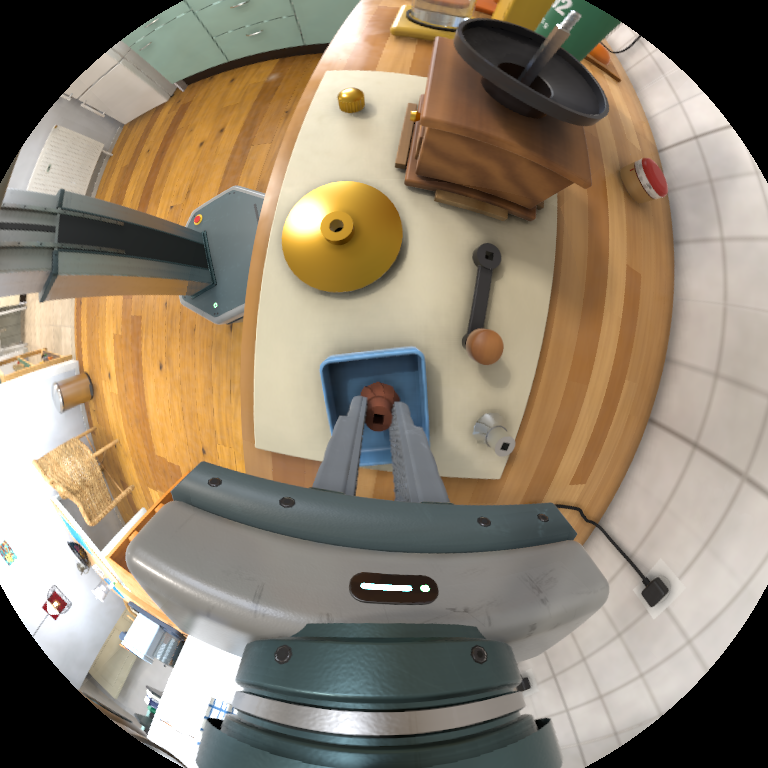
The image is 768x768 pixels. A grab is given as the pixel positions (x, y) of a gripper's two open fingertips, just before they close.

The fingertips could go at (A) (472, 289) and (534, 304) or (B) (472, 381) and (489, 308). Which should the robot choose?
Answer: B

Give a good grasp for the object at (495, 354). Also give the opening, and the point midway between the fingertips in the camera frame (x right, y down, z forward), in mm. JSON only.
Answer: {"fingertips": [[466, 370], [483, 316]], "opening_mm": 49, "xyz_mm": [78, -34, 212]}

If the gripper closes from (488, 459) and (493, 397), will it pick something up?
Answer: Yes

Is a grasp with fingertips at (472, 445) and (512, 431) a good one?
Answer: Yes

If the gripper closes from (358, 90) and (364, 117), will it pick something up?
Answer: Yes

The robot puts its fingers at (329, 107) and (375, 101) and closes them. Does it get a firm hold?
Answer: Yes

